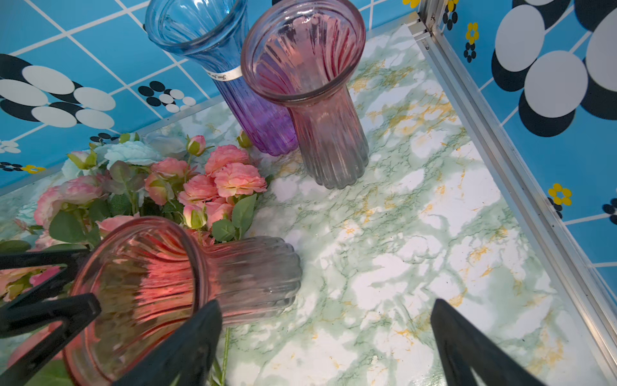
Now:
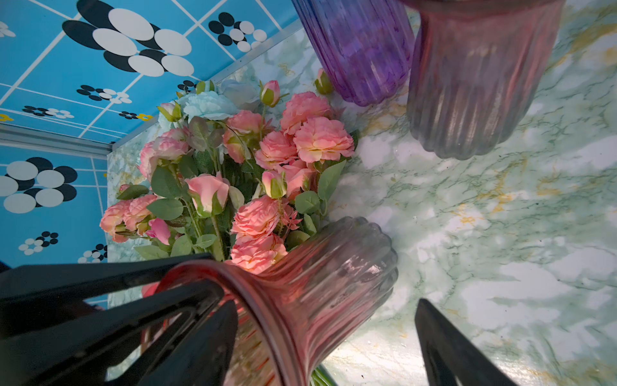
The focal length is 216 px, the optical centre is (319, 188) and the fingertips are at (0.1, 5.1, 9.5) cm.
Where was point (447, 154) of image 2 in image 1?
[330, 185]
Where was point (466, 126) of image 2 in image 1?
[335, 167]
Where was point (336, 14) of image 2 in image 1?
[248, 96]
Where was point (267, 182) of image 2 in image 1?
[188, 214]
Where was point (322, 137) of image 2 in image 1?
[236, 177]
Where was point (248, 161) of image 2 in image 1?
[170, 201]
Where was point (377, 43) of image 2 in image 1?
[281, 116]
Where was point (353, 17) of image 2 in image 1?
[261, 99]
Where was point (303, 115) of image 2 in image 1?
[224, 162]
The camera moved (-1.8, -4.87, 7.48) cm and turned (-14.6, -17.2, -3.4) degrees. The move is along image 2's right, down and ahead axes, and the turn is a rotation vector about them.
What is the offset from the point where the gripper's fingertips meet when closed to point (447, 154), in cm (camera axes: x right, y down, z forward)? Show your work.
In image 1: (330, 185)
Lens distortion: small
Without the rotation = (330, 185) rotated by (14.6, 17.2, 3.4) degrees = (402, 129)
Parallax in x = 402 − 447 = -45 px
Pixels from centre = 402 − 319 = 83 px
Depth = (focal length × move right − pixels from centre × move ahead) / parallax = (216 × (-1.8) − 83 × 7.48) / (-45) = (-388.8 − 620.84) / (-45) = -1009.64 / (-45) = 22.4 cm
Right of the camera ≈ 13.1 cm
Down from the camera ≈ -3.3 cm
From the fingertips = (right, down, depth) − fingertips = (13.1, -3.3, 22.4) − (0.1, 5.1, 9.5) = (13.0, -8.4, 12.9) cm
Would closing now pinch that exact spot? no
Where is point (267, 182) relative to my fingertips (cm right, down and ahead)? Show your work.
In image 1: (188, 214)
Lens distortion: small, but non-square pixels can throw off triangulation
Depth by eye ≈ 24.8 cm
Right of the camera = (x − centre x) × depth / focal length = (267 − 319) × 24.8 / 216 = -6.0 cm
Down from the camera = (y − centre y) × depth / focal length = (182 − 188) × 24.8 / 216 = -0.7 cm
From the fingertips = (right, down, depth) − fingertips = (-6.0, -0.7, 24.8) − (0.1, 5.1, 9.5) = (-6.1, -5.8, 15.3) cm
Would closing now pinch that exact spot? no
